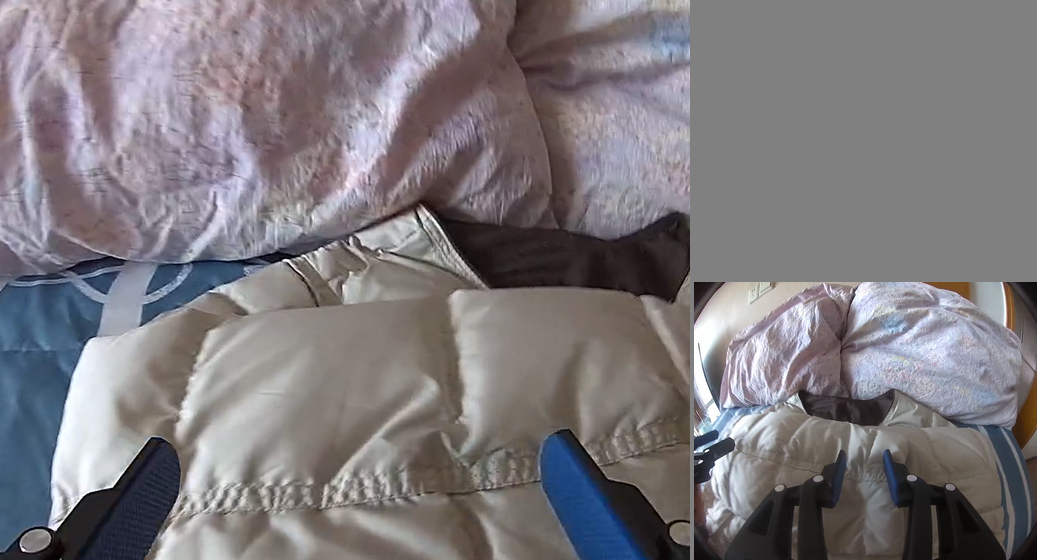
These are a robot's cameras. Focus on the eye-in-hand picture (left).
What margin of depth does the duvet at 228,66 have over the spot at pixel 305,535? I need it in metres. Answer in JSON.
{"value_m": 0.11}
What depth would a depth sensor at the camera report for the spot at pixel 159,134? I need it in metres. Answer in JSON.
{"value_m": 0.24}
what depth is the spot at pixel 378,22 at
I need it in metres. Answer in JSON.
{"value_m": 0.24}
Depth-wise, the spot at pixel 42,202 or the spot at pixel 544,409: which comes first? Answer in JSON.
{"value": "spot at pixel 544,409"}
